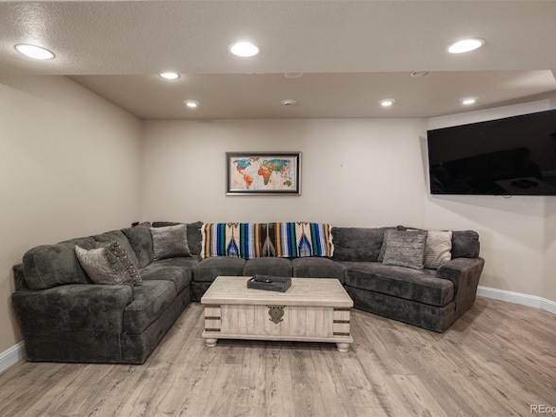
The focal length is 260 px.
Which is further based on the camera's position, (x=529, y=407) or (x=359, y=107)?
(x=359, y=107)

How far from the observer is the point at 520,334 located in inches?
94.5

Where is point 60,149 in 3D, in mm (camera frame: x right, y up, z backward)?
(-2083, 563, -2540)

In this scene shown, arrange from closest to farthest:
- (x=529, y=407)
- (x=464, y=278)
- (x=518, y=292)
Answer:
(x=529, y=407)
(x=464, y=278)
(x=518, y=292)

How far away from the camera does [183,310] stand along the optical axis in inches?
115

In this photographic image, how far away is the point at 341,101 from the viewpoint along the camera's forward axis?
310 centimetres

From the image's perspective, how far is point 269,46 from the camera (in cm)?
154

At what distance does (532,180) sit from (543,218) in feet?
2.11

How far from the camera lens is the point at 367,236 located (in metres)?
3.50

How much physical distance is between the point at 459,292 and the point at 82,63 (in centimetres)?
379

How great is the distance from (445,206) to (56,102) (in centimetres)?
477

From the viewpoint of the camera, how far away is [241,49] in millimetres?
1582

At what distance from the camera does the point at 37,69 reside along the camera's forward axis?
6.32 feet

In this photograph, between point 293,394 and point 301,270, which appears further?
point 301,270

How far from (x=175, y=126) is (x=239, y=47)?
277cm

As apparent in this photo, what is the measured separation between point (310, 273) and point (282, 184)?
4.79 feet

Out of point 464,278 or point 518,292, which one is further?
point 518,292

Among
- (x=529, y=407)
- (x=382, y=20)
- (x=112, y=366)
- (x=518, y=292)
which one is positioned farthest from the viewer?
(x=518, y=292)

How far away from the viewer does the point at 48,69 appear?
1.92 m

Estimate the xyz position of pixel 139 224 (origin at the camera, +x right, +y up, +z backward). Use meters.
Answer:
(-1.97, -0.22, -3.73)

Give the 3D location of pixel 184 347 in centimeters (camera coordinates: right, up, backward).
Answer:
(-81, -120, -226)

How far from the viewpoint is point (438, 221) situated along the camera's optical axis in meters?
3.69

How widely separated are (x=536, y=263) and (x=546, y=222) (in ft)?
1.71
